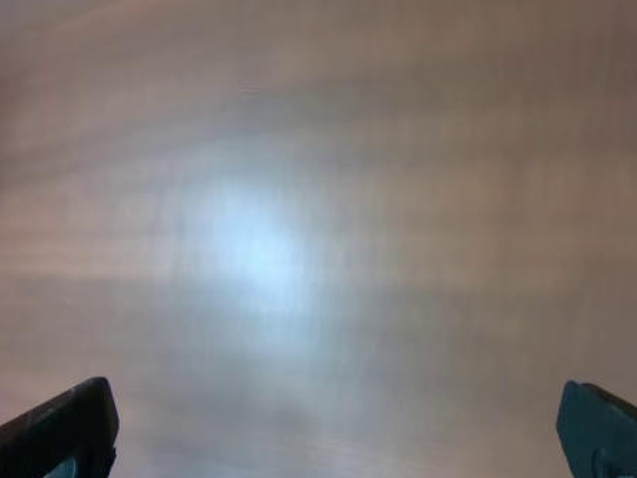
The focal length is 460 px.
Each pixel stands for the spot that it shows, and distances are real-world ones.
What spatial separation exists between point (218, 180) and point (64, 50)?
37.2cm

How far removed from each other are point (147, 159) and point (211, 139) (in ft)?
0.306

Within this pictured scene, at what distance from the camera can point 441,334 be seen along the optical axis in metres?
0.358

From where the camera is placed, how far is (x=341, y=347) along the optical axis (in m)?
0.394

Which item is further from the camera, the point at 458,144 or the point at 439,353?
the point at 458,144

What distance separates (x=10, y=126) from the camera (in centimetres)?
69.6

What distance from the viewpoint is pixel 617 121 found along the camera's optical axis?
0.327m

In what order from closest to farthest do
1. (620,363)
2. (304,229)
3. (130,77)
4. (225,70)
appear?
(620,363)
(304,229)
(225,70)
(130,77)

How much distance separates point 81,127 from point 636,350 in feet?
2.132

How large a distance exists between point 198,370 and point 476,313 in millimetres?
270

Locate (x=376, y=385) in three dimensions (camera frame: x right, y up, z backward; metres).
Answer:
(0.048, -0.119, -0.374)

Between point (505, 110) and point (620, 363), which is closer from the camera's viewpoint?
point (620, 363)

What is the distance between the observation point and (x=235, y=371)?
1.435 feet

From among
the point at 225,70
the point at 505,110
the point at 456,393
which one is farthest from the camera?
the point at 225,70

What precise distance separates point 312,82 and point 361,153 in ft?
0.326

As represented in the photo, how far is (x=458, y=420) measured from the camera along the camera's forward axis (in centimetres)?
34.1

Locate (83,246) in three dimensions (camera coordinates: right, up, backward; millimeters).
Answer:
(-280, -8, -570)

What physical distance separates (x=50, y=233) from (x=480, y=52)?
1.796 feet

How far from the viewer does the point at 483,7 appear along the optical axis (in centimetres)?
39.2

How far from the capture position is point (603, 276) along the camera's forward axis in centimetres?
31.3

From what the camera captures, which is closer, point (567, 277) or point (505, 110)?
point (567, 277)

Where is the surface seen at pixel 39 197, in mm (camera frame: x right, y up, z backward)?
(-368, 55, -631)

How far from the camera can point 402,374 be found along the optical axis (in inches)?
14.40
